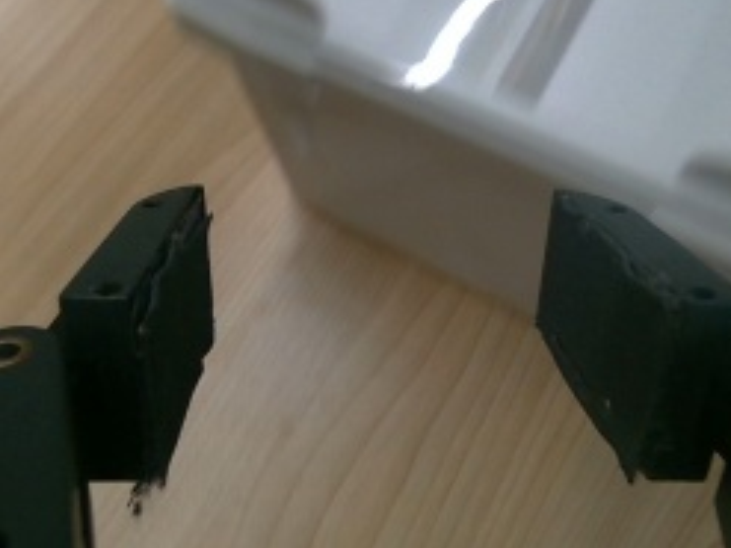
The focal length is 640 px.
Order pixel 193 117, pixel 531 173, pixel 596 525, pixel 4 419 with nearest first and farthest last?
1. pixel 4 419
2. pixel 531 173
3. pixel 596 525
4. pixel 193 117

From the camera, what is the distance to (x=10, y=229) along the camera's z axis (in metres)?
0.271

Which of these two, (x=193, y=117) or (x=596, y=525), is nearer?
(x=596, y=525)

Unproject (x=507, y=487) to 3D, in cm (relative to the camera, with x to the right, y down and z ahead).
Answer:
(4.9, 7.4, 23.0)

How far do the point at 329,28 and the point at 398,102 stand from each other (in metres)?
0.022

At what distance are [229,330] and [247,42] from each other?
135 mm

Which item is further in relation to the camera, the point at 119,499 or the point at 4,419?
the point at 119,499

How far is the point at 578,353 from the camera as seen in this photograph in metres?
0.096

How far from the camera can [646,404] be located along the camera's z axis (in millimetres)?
80

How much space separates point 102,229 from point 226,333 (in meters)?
0.073

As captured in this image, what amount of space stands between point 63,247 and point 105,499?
0.342 ft

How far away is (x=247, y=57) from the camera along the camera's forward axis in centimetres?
15.2

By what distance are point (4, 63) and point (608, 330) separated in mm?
314

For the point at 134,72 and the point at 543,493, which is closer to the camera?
the point at 543,493

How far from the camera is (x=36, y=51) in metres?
0.298

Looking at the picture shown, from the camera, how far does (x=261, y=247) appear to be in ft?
0.857

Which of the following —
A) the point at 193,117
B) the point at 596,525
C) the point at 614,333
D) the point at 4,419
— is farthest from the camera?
the point at 193,117

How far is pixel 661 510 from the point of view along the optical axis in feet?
0.733

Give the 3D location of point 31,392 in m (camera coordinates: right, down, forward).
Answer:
(-0.034, 0.012, 0.064)

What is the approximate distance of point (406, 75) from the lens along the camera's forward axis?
0.137 m

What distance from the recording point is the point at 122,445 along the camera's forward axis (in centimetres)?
7.9

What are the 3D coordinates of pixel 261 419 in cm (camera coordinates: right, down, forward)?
(-3.9, 5.4, 24.2)

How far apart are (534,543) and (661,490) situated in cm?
4.7
